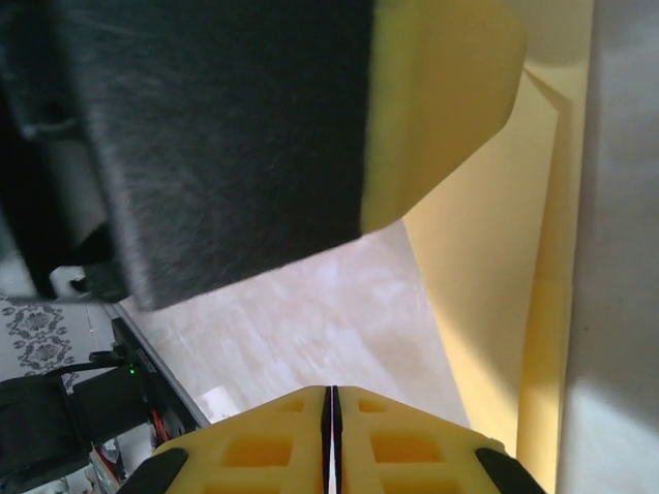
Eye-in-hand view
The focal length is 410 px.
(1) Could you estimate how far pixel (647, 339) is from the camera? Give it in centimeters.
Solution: It's about 8.0cm away.
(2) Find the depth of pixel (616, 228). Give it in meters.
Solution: About 0.080m from the camera.
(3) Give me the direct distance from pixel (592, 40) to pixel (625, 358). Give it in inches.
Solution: It comes to 2.5in.
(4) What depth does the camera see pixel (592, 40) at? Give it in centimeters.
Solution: It's roughly 7.5cm from the lens.
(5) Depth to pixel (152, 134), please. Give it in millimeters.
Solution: Depth: 44mm.
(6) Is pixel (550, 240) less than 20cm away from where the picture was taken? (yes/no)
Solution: yes
